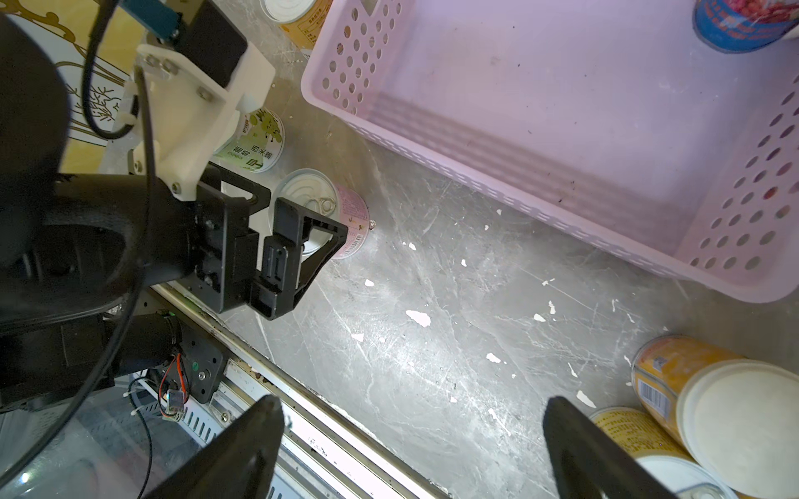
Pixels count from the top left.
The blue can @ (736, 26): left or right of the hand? right
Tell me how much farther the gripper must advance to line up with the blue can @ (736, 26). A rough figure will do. 7 inches
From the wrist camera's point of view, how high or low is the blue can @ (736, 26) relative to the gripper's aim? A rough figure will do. 5 inches up
